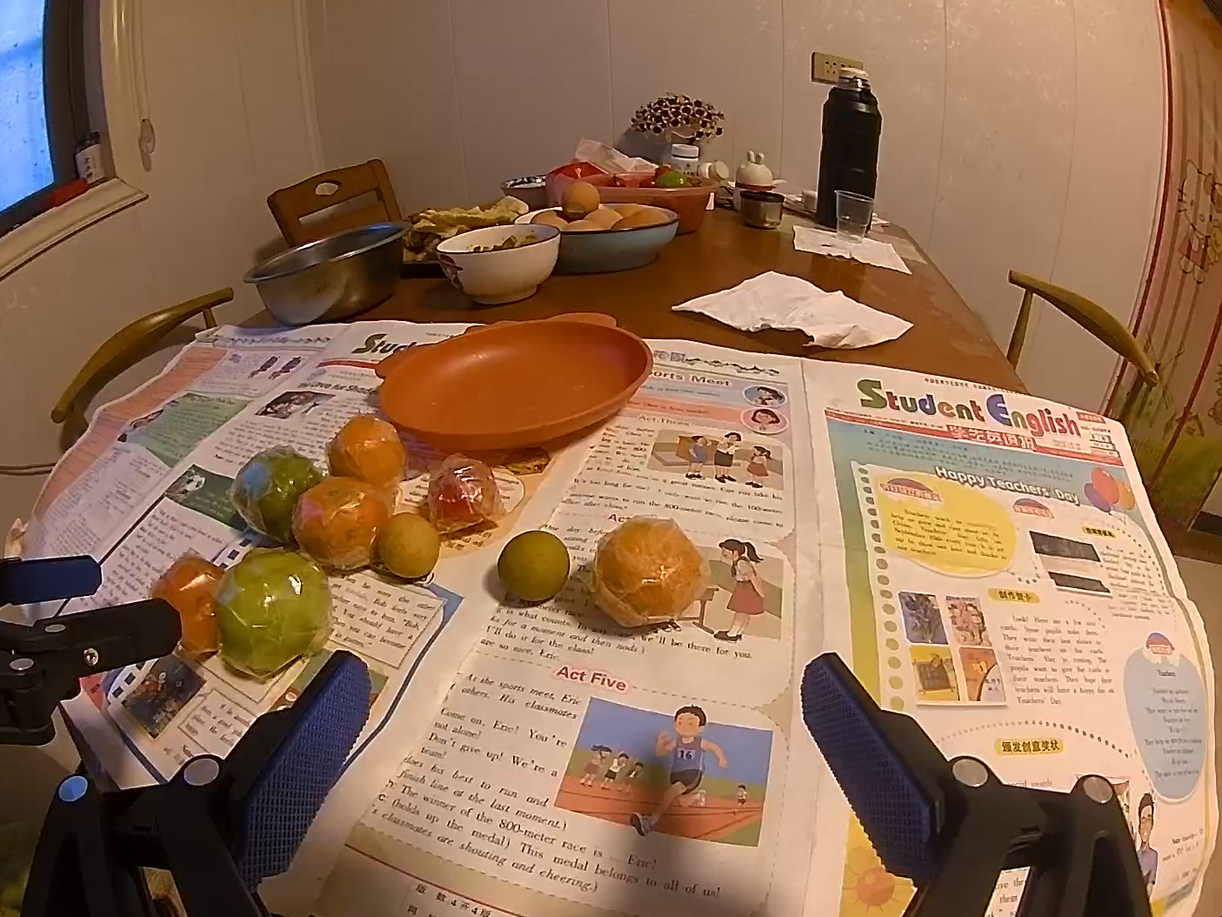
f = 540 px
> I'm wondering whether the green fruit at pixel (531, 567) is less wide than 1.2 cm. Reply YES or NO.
NO
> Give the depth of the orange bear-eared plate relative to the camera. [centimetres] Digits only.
32.6
